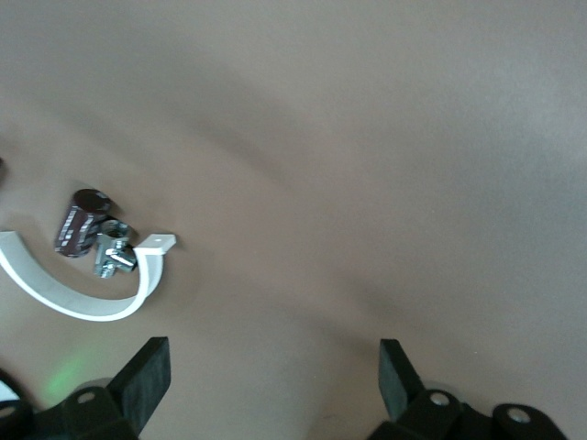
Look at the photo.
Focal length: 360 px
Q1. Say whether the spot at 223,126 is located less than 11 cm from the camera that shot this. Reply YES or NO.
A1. NO

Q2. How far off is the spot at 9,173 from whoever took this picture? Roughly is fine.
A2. 31 cm

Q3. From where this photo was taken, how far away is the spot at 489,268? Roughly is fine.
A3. 28 cm

